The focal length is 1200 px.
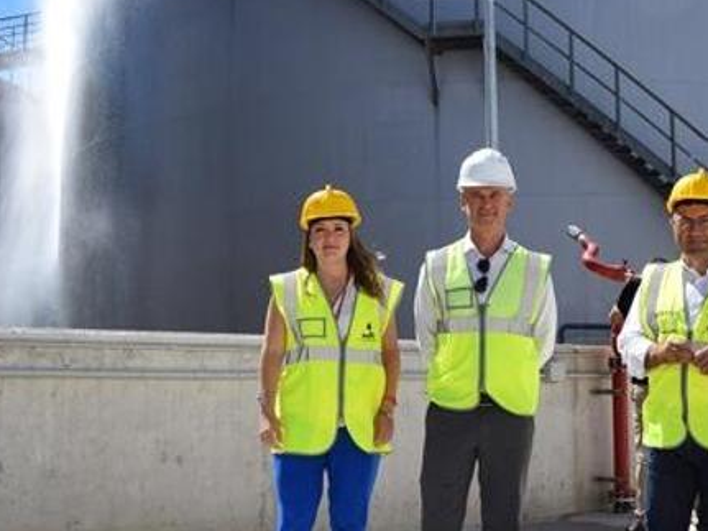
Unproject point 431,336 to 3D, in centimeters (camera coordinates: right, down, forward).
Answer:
(33, 30, 505)

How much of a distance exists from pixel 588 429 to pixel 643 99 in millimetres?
8335

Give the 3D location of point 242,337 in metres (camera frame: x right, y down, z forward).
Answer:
(-0.72, 0.47, 7.92)

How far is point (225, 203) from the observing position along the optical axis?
19241 millimetres

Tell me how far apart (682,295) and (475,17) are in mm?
12765

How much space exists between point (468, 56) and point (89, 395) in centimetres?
1091

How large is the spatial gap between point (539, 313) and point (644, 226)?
12.3 metres

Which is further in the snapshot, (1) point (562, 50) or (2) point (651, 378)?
(1) point (562, 50)

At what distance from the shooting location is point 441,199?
55.5 feet

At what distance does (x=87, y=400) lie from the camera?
7140 millimetres

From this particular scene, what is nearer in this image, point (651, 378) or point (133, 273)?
point (651, 378)

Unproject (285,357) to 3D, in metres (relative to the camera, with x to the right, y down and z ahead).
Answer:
(-0.28, 0.38, 5.06)

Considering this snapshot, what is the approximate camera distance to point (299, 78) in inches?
718

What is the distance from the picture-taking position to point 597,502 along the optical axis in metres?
10.0

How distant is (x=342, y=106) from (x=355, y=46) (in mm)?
875

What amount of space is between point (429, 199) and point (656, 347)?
1250cm

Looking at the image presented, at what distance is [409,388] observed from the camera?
345 inches

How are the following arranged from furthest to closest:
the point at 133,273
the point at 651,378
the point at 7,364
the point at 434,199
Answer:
the point at 133,273 > the point at 434,199 > the point at 7,364 > the point at 651,378

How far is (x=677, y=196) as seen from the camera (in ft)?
15.2

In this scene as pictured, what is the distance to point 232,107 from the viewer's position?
19.2 meters

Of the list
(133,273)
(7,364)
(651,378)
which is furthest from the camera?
(133,273)

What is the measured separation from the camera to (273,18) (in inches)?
734
